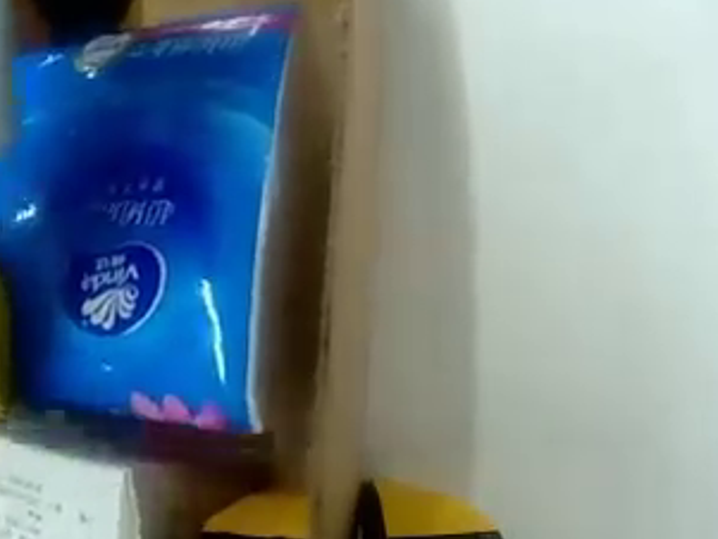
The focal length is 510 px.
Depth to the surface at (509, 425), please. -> around 130 millimeters
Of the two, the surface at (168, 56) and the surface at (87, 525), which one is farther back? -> the surface at (168, 56)
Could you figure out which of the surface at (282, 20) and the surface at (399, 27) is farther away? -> the surface at (399, 27)
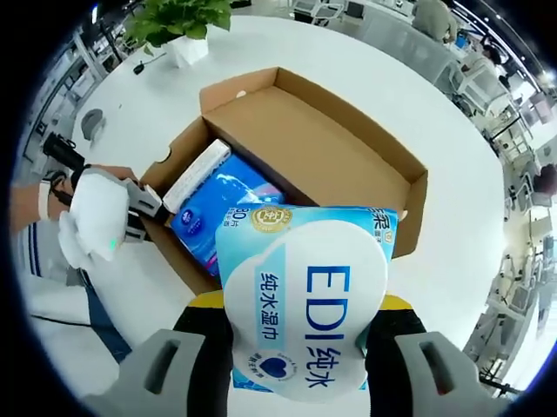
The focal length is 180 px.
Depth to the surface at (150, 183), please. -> around 199 millimeters
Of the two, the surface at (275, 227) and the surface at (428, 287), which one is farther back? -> the surface at (428, 287)
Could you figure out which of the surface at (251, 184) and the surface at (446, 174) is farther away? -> the surface at (446, 174)
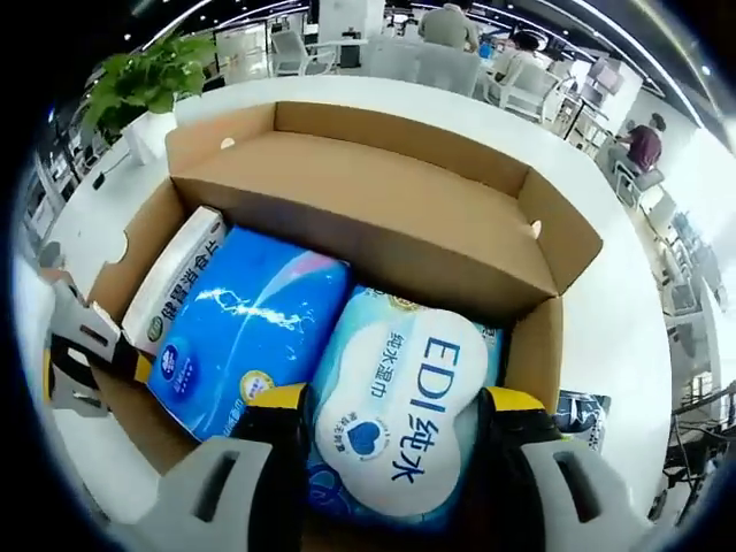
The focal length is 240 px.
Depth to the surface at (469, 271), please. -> around 115 millimeters
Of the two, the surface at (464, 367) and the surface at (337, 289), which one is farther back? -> the surface at (337, 289)
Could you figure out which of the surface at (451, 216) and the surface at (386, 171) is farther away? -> the surface at (386, 171)
